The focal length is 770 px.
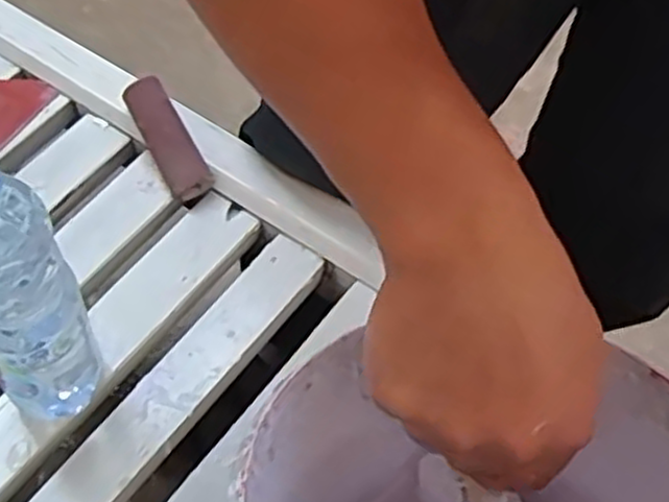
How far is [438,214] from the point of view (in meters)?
0.252

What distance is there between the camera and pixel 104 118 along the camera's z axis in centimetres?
63.5

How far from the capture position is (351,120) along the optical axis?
24.9 centimetres

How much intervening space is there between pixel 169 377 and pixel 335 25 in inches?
12.90

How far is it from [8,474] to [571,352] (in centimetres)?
35.8

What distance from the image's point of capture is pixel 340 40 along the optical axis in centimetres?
25.0

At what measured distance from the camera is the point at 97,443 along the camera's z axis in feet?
1.592

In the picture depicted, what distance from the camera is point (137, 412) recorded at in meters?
0.499

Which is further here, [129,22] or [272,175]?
[129,22]

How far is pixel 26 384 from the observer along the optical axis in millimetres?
426

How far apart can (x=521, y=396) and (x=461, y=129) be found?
0.088 meters

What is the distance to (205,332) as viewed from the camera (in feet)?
1.768

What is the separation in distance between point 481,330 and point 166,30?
1.140 m

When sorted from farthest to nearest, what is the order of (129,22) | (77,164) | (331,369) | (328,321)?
(129,22)
(77,164)
(328,321)
(331,369)

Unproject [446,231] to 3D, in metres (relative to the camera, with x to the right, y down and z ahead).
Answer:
(0.033, -0.006, 0.253)

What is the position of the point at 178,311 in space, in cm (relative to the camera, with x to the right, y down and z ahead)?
(-11.3, 4.4, 55.4)

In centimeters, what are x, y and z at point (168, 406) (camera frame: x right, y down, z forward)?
(-11.0, 10.4, 50.2)

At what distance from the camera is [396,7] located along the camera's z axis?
0.261 metres

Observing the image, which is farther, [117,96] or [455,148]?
[117,96]

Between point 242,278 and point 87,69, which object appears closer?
point 242,278

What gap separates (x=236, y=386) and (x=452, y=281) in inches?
12.53

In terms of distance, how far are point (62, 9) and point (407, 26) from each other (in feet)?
3.869

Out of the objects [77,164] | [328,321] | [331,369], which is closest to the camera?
[331,369]
